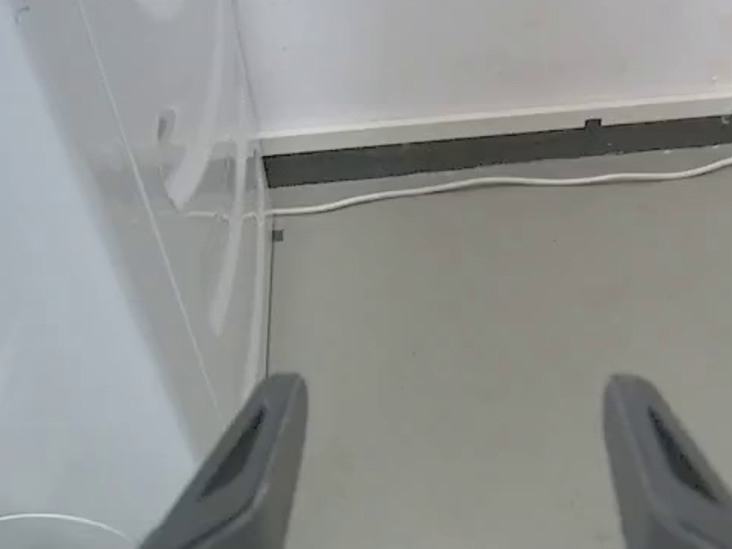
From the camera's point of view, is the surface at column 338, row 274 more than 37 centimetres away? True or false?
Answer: true
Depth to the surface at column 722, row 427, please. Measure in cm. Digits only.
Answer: 60.9
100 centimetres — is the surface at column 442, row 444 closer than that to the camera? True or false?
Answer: true
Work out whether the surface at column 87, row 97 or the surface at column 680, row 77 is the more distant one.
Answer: surface at column 680, row 77
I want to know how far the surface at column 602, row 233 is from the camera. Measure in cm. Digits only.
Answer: 82.4
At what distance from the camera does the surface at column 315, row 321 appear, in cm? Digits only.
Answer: 76.6
